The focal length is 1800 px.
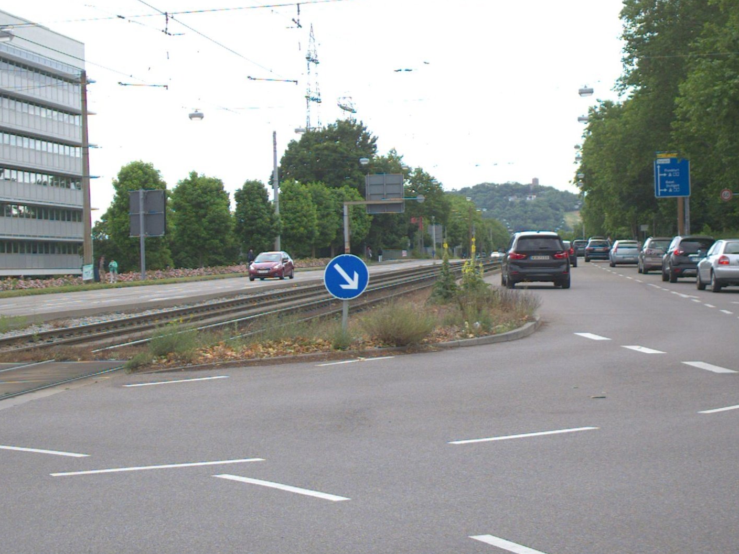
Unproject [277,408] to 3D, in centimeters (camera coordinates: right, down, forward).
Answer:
(-84, 118, 1632)

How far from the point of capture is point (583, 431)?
13971mm

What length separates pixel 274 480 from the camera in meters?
11.3

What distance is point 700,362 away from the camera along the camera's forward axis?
21.0 m

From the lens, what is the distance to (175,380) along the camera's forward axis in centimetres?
1958

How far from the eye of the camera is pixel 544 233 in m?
49.8

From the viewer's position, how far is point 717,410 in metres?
15.5

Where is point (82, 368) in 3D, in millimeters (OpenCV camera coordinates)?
(-3502, 1102, 21836)

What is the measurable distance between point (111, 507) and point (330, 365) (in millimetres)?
10710

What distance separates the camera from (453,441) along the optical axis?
13.4 m

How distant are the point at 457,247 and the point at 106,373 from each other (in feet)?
71.6

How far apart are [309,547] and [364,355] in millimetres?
13527

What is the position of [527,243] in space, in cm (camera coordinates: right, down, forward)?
(435, -91, 4967)

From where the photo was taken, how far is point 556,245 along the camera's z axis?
49446 mm

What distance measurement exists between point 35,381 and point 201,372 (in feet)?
6.18

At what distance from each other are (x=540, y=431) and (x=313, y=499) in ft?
13.1

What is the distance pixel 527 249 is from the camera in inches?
1956
